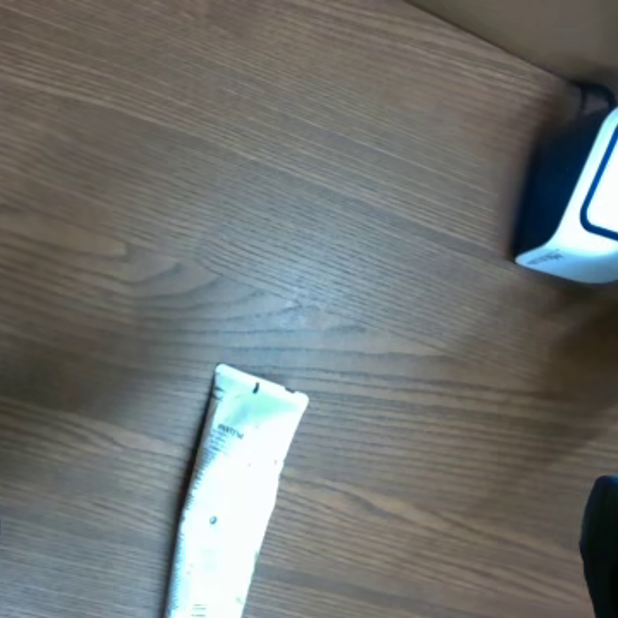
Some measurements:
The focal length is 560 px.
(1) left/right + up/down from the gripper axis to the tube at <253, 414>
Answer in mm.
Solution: You'd move 20 mm to the left and 165 mm down.
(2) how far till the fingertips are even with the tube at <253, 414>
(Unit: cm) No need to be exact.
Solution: Around 25 cm forward.
